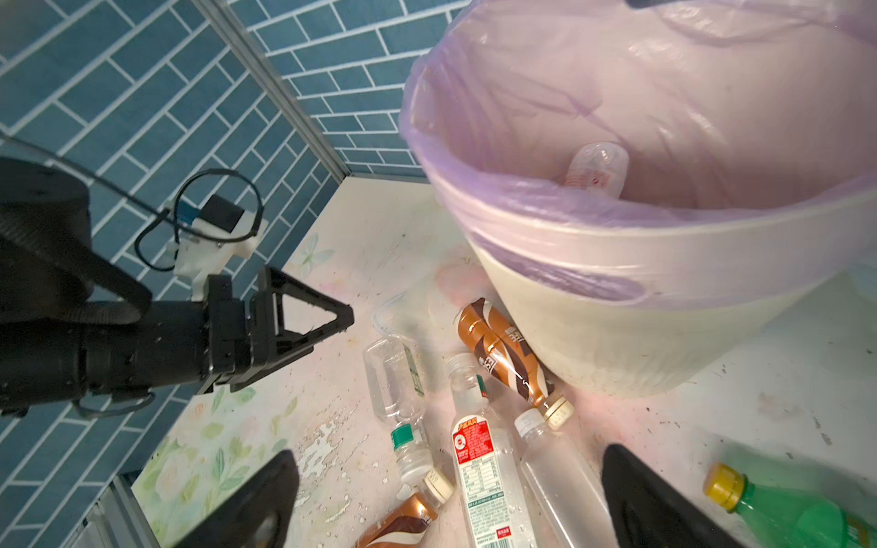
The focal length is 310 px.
After trading the spots of the yellow cap located at column 726, row 482 and the brown bottle located at column 400, row 531, which way would the yellow cap located at column 726, row 482 have moved in the picture, left or right? Answer: left
Which way should I push the brown bottle located at column 400, row 531 to get it closer to the yellow cap located at column 726, row 482: right or left, from the camera's view? Answer: right
